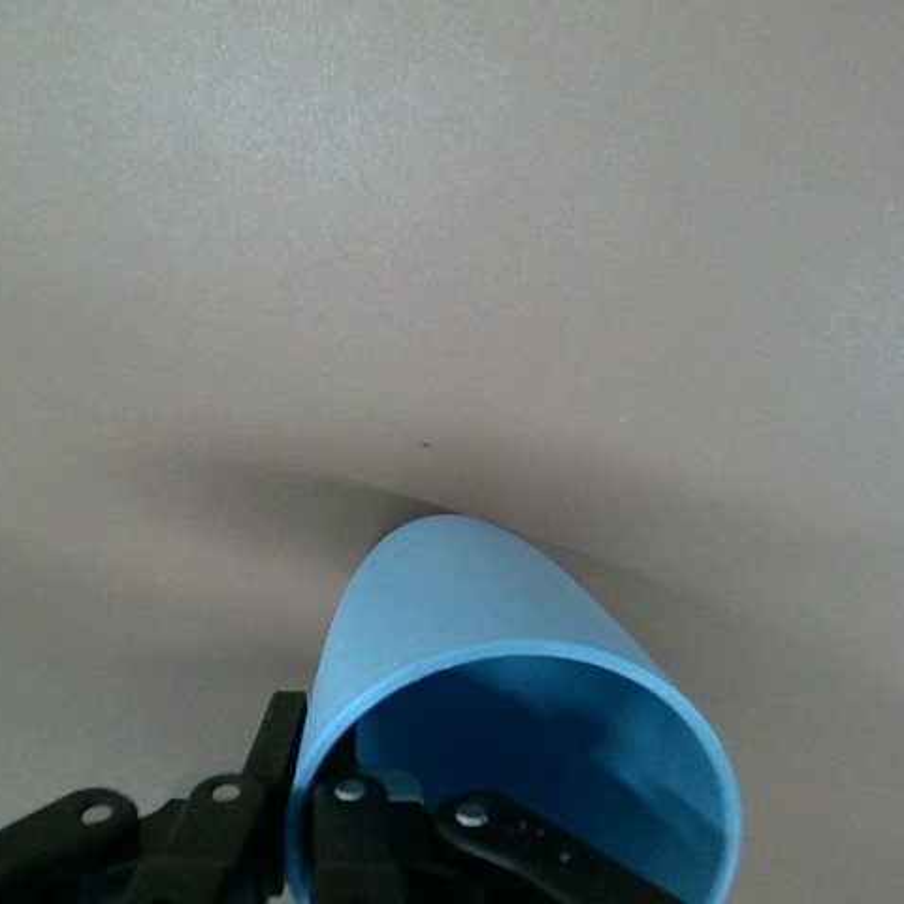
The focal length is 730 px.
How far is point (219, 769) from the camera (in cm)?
23.4
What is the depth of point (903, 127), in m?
0.187
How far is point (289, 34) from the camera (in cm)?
18.8
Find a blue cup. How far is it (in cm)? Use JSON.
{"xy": [481, 677], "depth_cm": 20.7}
